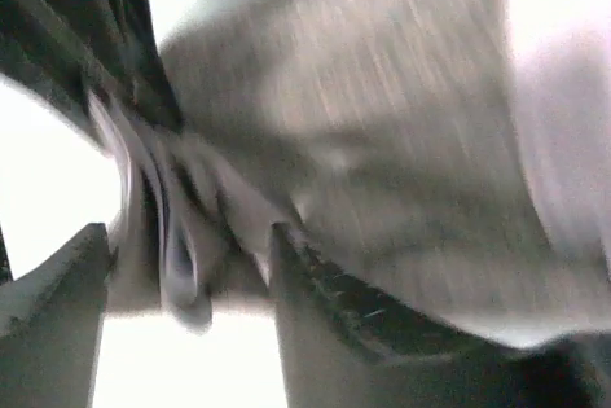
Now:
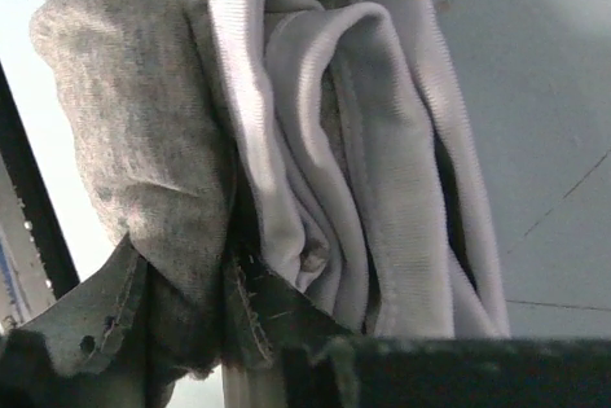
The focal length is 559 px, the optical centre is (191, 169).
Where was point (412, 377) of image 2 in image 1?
on the gripper
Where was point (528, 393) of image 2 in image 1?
on the gripper
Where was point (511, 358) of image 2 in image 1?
on the gripper
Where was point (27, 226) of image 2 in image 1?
out of view
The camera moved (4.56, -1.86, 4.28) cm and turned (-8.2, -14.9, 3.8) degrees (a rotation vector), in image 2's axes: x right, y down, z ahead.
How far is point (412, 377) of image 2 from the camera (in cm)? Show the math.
In image 1: it moves with the camera, so can't triangulate
Estimated depth ≈ 3.3 cm
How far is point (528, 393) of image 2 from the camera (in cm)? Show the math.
In image 1: it moves with the camera, so can't triangulate
Estimated depth ≈ 3.2 cm
